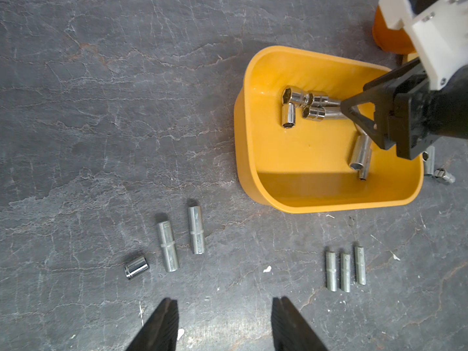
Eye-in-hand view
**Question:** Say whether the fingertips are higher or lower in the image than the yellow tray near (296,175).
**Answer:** lower

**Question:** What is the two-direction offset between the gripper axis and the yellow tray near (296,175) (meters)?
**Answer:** 0.097 right / 0.037 down

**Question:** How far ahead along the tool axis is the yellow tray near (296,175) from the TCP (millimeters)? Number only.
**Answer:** 203

